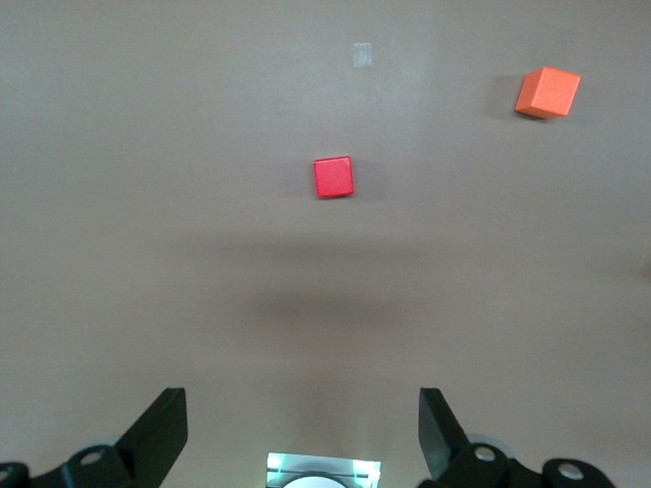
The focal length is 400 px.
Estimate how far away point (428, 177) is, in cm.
56.1
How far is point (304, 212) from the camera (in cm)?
57.6
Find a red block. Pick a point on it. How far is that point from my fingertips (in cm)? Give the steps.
Where the fingertips would meet: pixel (303, 397), depth ≈ 16.4 cm
Red block: pixel (333, 172), depth ≈ 52.4 cm
Forward = object depth - fingertip depth = 52.4 - 16.4 = 36.0 cm
Right of the fingertips ≈ 1.6 cm
Down from the fingertips ≈ -16.3 cm
Total distance = sqrt(forward^2 + right^2 + down^2) = sqrt(36.0^2 + 1.6^2 + (-16.3)^2) = 39.6 cm
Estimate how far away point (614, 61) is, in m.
0.52
